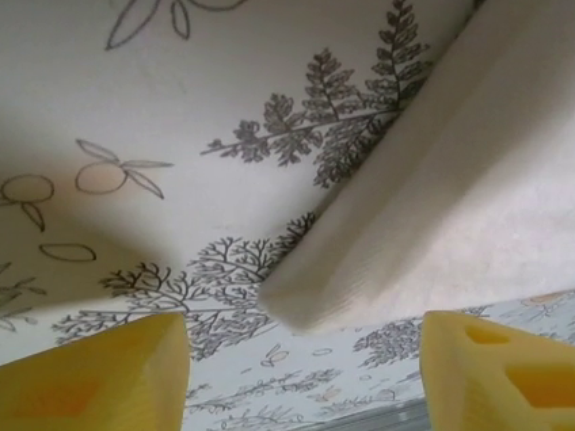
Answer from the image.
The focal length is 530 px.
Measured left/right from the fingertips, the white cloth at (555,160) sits 0.043 metres to the right.
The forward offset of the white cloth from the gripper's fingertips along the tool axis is 0.011 metres.
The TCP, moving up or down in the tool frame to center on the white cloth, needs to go 0.029 metres up.
